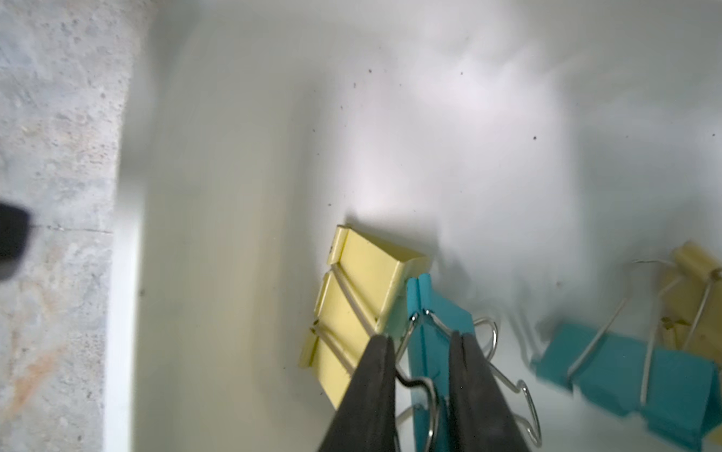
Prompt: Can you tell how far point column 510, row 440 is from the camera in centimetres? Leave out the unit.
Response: 5.9

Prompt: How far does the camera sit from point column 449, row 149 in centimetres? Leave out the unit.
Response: 12.8

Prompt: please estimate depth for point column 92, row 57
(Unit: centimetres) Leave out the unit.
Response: 13.2

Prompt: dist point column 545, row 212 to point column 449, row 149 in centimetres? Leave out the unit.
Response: 4.3

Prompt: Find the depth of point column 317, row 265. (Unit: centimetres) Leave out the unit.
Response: 13.6

